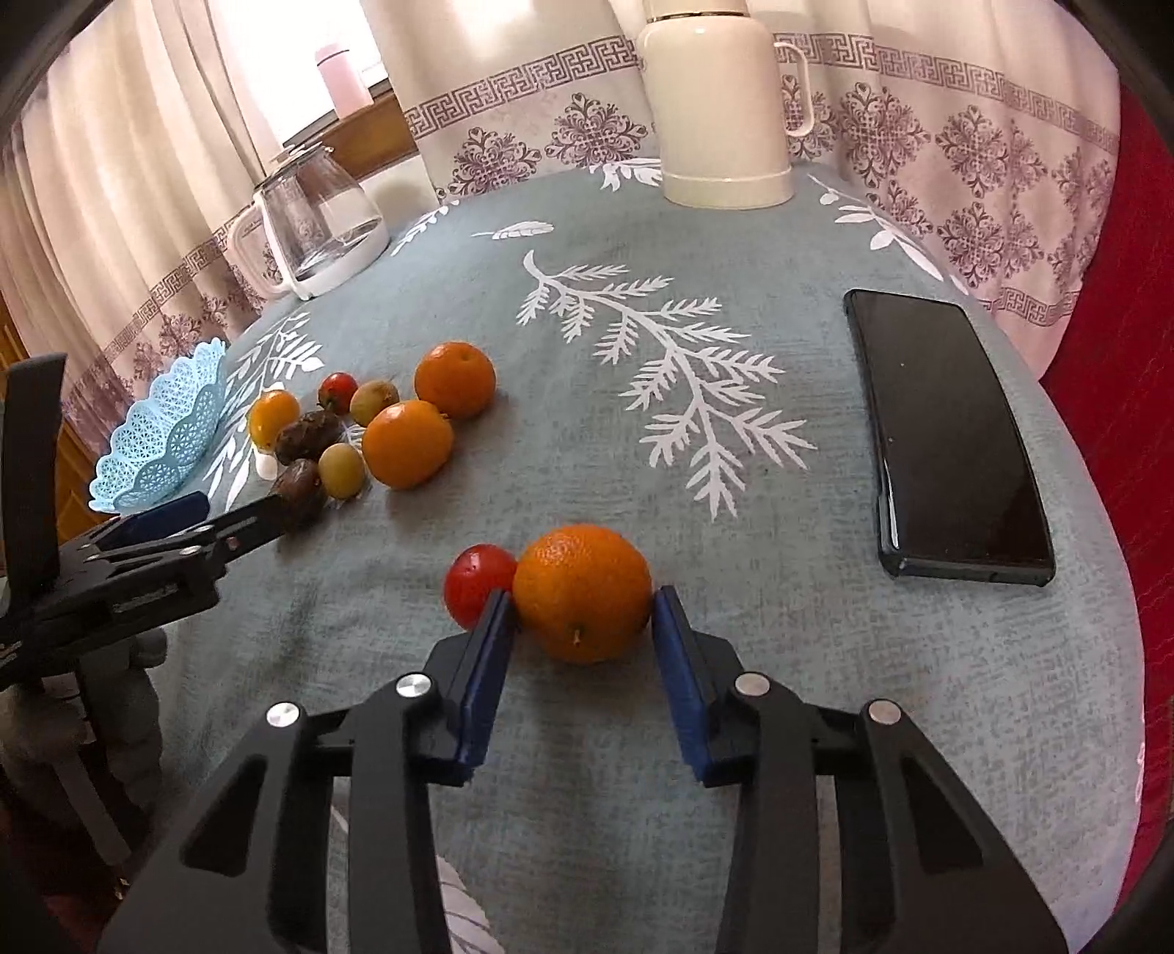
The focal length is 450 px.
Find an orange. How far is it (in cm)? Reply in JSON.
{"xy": [580, 581], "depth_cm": 10.7}
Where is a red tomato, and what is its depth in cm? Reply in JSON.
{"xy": [483, 571], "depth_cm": 12.9}
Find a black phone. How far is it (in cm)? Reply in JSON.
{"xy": [960, 511], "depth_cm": 11.3}
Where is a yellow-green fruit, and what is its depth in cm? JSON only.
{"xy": [340, 465], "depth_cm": 19.6}
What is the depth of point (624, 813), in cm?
9.4
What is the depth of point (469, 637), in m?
0.097
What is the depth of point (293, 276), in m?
0.450
